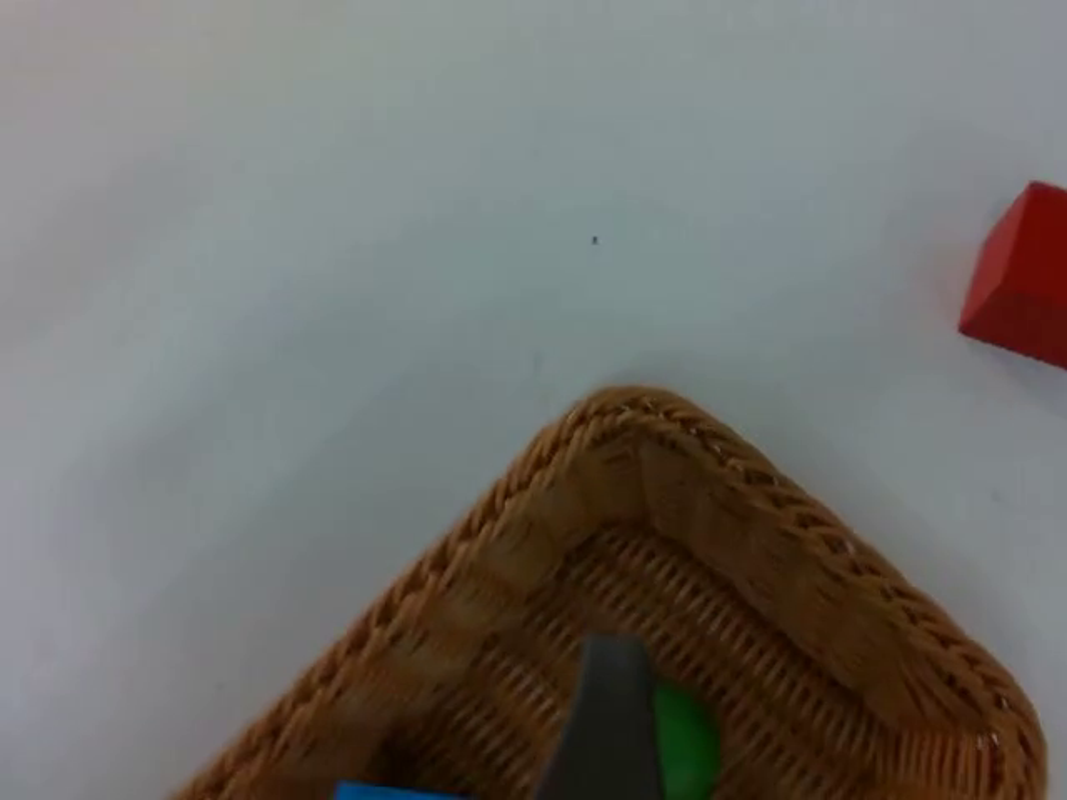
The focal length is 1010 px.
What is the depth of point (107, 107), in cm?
47.0
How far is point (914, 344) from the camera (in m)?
0.422
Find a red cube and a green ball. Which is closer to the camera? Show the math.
Red cube: pixel (1017, 299), depth ≈ 38.3 cm
Green ball: pixel (687, 734), depth ≈ 33.1 cm
Comparison: 33.1 < 38.3
Closer: green ball
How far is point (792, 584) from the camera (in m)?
0.353
